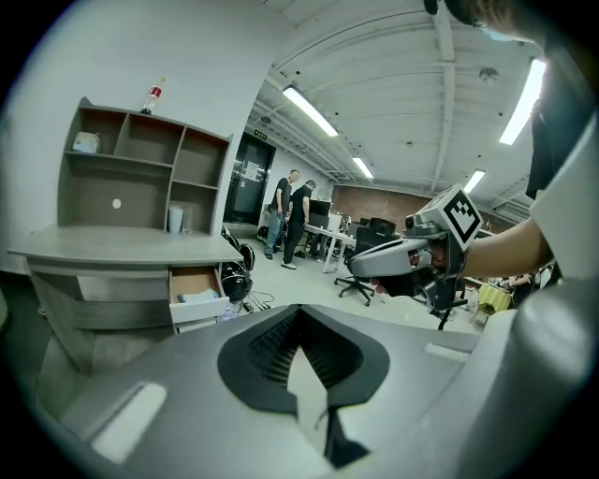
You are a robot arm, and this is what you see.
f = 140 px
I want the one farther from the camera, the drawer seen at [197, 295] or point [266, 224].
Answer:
point [266, 224]
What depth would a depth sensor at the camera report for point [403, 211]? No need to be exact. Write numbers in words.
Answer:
four hundred seven centimetres
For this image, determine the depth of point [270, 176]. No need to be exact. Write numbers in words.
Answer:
three hundred ninety centimetres
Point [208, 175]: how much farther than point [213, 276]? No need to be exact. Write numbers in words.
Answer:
nineteen centimetres
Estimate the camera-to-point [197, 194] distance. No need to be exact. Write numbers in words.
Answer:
seventy-three centimetres
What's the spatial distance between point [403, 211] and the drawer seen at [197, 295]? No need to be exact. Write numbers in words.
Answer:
five hundred forty-three centimetres
